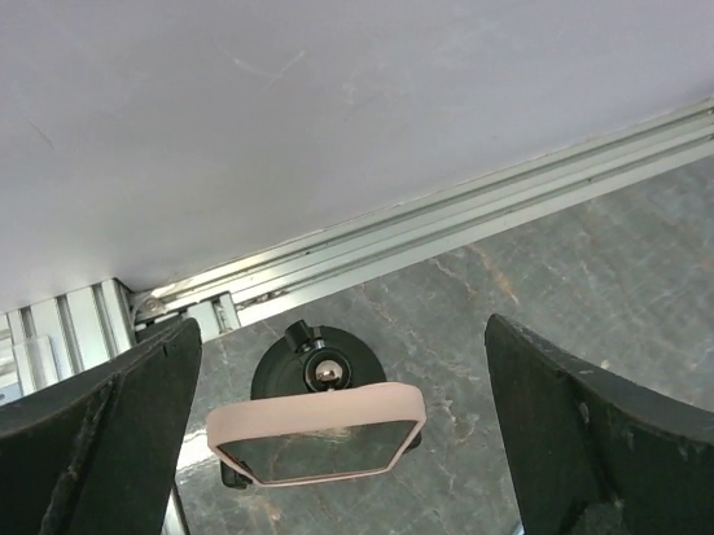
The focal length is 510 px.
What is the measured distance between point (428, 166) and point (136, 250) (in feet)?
0.883

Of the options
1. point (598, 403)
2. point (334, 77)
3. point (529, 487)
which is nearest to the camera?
point (598, 403)

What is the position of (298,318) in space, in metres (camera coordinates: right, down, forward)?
(-0.051, 0.044, 0.443)

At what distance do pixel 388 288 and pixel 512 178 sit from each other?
0.202 meters

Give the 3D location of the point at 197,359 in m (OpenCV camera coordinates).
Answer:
(-0.046, 0.026, 0.145)

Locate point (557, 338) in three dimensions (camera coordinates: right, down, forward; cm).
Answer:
(18.1, 6.4, 45.9)

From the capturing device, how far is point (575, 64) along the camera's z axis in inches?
16.03

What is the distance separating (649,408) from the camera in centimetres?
8.4

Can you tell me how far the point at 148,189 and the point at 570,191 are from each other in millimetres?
409

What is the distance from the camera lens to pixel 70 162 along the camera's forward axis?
0.279 meters

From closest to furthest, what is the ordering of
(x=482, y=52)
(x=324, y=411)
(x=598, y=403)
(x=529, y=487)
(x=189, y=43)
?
(x=598, y=403) < (x=529, y=487) < (x=324, y=411) < (x=189, y=43) < (x=482, y=52)

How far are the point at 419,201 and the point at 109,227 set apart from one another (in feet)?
0.966

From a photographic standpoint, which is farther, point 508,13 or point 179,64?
point 508,13

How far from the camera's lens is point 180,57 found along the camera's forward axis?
243 mm

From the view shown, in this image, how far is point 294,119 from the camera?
1.076 feet

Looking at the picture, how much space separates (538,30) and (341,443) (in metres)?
0.302

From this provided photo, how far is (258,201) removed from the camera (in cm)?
41.2

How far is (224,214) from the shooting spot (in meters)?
0.409

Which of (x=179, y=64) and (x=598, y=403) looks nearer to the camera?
(x=598, y=403)

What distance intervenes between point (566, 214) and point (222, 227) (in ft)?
1.079

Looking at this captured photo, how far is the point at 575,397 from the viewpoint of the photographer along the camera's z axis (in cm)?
9.3

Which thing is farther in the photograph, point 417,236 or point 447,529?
point 417,236

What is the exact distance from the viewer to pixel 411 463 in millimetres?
413
